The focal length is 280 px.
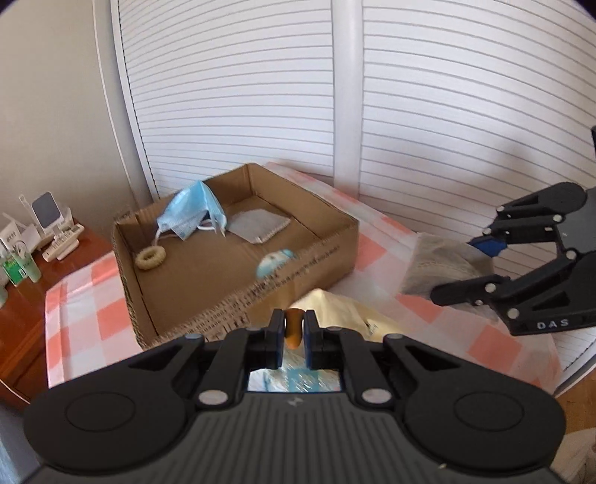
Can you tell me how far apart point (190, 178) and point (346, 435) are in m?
0.875

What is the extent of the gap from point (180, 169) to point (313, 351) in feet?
2.798

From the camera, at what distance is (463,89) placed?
1.006ft

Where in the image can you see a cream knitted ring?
[150,257]

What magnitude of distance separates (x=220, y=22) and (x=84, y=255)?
1.981ft

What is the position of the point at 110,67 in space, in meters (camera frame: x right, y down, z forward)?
(-0.615, -0.608, 0.618)

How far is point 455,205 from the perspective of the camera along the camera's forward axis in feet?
1.415

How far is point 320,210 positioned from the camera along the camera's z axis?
1.147 ft

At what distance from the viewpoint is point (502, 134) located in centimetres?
31.2

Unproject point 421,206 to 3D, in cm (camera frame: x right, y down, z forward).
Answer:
(23.4, -8.1, 47.0)

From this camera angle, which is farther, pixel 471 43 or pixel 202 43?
pixel 202 43

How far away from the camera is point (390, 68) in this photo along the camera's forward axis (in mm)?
346

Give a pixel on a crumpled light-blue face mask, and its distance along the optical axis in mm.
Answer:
[192, 214], 397 mm

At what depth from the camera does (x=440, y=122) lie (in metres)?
0.361

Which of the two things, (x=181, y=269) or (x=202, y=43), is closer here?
(x=181, y=269)

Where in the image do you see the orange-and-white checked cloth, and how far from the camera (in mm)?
(373, 250), 377 mm

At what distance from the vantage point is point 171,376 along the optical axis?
0.211 feet

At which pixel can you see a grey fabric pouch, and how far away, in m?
[445, 270], 0.176 m

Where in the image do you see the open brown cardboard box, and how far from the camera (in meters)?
[298, 257], 0.261 meters

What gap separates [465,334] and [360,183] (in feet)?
1.114

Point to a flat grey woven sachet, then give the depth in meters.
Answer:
(258,230), 0.377 meters

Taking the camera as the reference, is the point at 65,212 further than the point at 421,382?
Yes

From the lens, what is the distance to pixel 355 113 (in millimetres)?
423
